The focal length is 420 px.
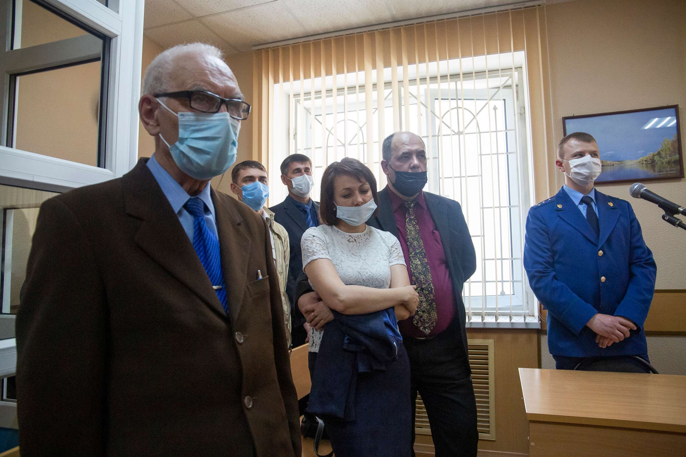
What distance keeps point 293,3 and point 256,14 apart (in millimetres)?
313

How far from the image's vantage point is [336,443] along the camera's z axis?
1.31 metres

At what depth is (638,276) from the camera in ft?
6.00

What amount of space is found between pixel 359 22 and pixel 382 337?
2.59m

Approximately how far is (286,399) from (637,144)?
2758 millimetres

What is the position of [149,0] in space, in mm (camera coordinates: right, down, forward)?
(-1285, -1516, 2809)

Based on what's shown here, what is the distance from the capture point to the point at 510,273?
2834 mm

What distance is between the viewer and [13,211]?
0.87m

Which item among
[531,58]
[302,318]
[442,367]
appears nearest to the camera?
[442,367]

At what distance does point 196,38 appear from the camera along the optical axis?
10.9 feet

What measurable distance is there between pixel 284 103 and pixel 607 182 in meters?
2.41

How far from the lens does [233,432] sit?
0.77 metres

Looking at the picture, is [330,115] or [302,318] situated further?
[330,115]

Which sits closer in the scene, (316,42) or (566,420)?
(566,420)

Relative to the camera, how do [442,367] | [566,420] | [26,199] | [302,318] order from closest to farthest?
[26,199] → [566,420] → [442,367] → [302,318]

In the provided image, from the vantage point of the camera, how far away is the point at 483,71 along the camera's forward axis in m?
3.01

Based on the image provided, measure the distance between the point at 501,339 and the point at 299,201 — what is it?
1.57 meters

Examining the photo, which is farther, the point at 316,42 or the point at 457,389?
the point at 316,42

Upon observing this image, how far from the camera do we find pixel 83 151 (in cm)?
98

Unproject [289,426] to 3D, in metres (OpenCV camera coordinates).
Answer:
(-0.12, 0.45, 0.96)

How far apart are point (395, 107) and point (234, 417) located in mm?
2707

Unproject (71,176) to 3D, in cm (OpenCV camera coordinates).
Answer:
(-58, -11, 90)

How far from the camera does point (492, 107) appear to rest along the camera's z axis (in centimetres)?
300
